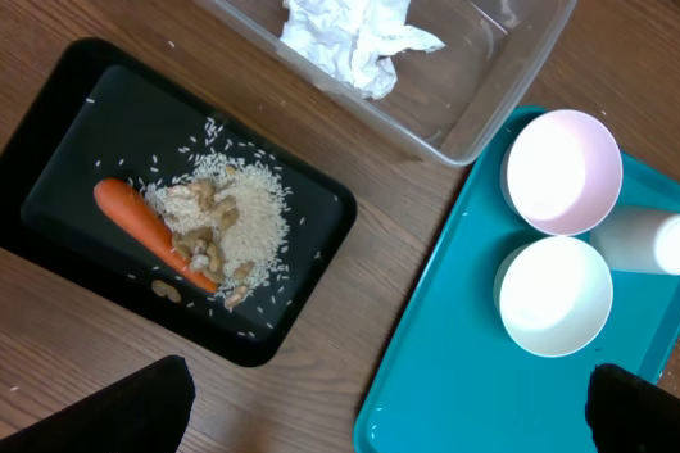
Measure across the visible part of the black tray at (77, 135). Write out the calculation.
True size ≈ 19.8 cm
Opposite edges: (110, 298), (221, 114)
Size in the image = sqrt((221 - 110)^2 + (298 - 114)^2) = 215 px
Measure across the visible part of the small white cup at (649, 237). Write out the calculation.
True size ≈ 6.2 cm
Opposite edges: (646, 273), (652, 209)
Size in the image = sqrt((652 - 646)^2 + (273 - 209)^2) = 64 px
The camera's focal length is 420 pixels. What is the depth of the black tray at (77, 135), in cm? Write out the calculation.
Distance from the camera = focal length * true size / size in the image = 420 * 19.8 / 215 = 38.7 cm
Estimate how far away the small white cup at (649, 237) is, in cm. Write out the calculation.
Distance from the camera = focal length * true size / size in the image = 420 * 6.2 / 64 = 40.7 cm
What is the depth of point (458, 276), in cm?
43.8
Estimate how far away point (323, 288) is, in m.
0.42
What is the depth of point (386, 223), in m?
0.42
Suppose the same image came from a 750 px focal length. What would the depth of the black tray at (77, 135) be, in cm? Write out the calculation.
Distance from the camera = focal length * true size / size in the image = 750 * 19.8 / 215 = 69.1 cm
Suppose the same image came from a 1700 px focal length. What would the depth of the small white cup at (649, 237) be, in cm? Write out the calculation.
Distance from the camera = focal length * true size / size in the image = 1700 * 6.2 / 64 = 164.7 cm
